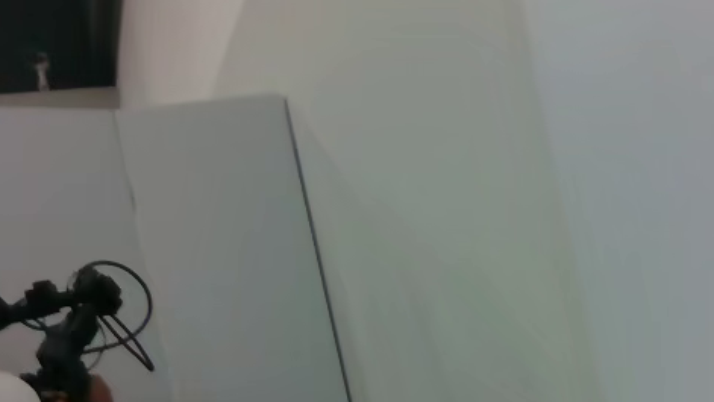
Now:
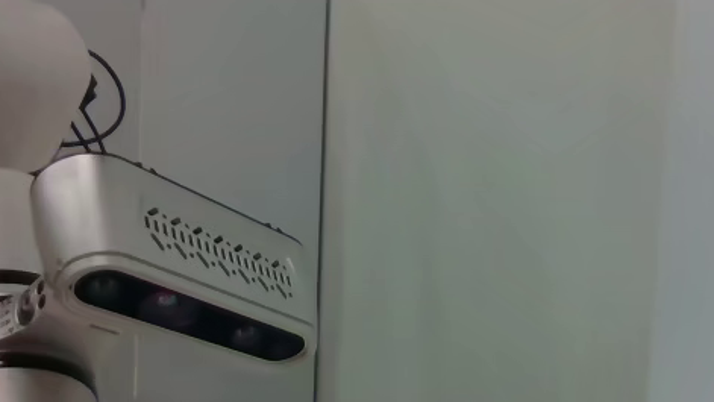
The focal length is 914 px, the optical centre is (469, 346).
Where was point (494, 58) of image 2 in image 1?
[449, 202]
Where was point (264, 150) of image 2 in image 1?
[279, 308]
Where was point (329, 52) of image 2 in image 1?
[316, 205]
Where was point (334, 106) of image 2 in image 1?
[331, 253]
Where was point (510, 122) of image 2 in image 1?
[474, 256]
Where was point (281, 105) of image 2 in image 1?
[284, 264]
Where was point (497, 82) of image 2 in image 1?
[456, 223]
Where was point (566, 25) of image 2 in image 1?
[497, 171]
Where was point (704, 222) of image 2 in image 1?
[629, 352]
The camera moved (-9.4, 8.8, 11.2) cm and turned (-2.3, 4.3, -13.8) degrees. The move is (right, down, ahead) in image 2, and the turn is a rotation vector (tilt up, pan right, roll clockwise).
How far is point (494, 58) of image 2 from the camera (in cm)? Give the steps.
Same point in image 1: (449, 202)
Lens distortion: small
Corrected for the turn = (449, 202) rotated by (2.3, -4.3, 13.8) degrees = (420, 155)
Shift in y = 155 − 58 = 97 px
Pixels from centre = 155 − 346 = -191 px
Depth = (focal length × move down − pixels from centre × move ahead) / shift = (914 × 8.8 − (-191) × 11.2) / 97 = (8043.2 − (-2139.2)) / 97 = 10182.4 / 97 = 105.0 cm
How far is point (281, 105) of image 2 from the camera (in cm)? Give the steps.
Same point in image 1: (284, 264)
Lens distortion: small
Corrected for the turn = (284, 264) rotated by (2.3, -4.3, 13.8) degrees = (241, 174)
Shift in y = 174 − 105 = 69 px
Pixels from centre = 174 − 346 = -172 px
Depth = (focal length × move down − pixels from centre × move ahead) / shift = (914 × 8.8 − (-172) × 11.2) / 69 = (8043.2 − (-1926.4)) / 69 = 9969.6 / 69 = 144.5 cm
